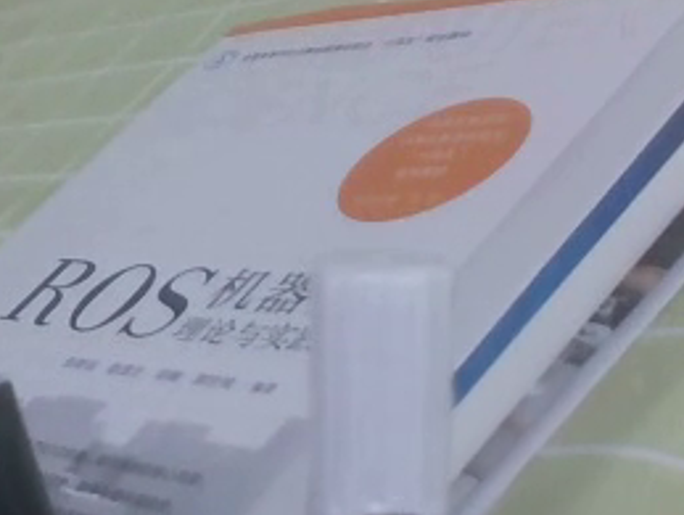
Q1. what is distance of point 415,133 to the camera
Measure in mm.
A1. Approx. 423 millimeters

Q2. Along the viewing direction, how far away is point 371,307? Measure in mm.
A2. Approx. 155 millimeters

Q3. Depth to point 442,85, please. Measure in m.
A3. Approx. 0.439 meters

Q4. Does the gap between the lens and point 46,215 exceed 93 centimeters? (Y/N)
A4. N

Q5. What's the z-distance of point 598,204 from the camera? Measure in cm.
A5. Approx. 39.0 centimeters

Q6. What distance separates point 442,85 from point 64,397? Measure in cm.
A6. Approx. 13.5 centimeters

